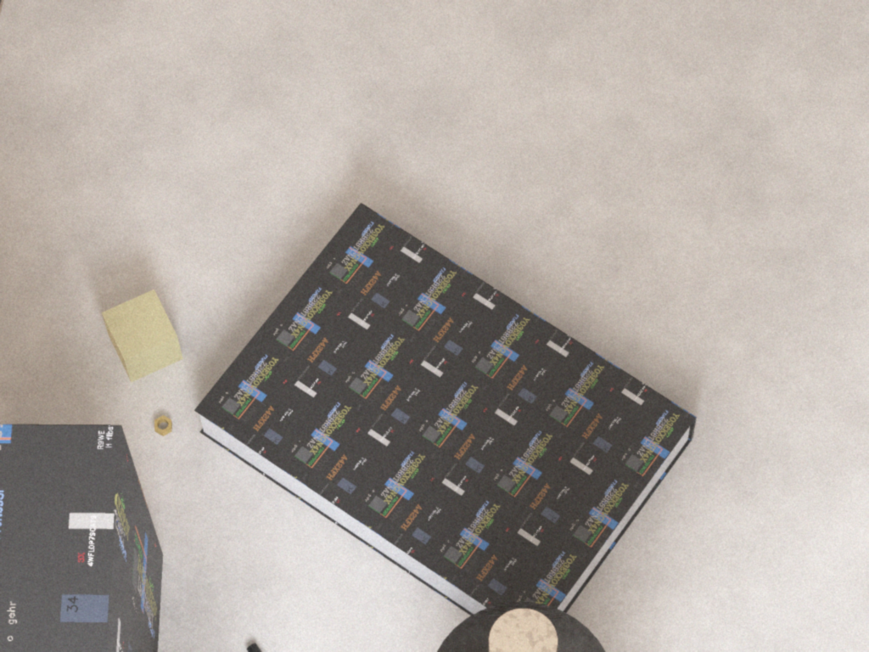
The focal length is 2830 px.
Q: camera to the point at 171,110 distance pls
A rough figure will do. Don't use digits.
A: one hundred seventy centimetres
Q: i need the depth for the book at pixel 445,422
A rough figure will do. Don't use digits.
A: one hundred fifty-eight centimetres
Q: What depth does the camera see the cube at pixel 142,335 at? A rough figure will do. Don't use digits.
A: one hundred sixty centimetres
Q: the depth at the nut at pixel 163,420? A rough figure will do. Don't use digits.
A: one hundred sixty-one centimetres
Q: Give the depth of the point at 727,221 relative to the camera. A rough figure will do. Don't use digits.
A: one hundred sixty-six centimetres
Q: What distance separates the point at 621,452 from the camera? A rough figure will do. Don't use digits.
A: one hundred fifty-seven centimetres
Q: depth of the point at 455,508
A rough figure will do. Don't use digits.
A: one hundred fifty-six centimetres
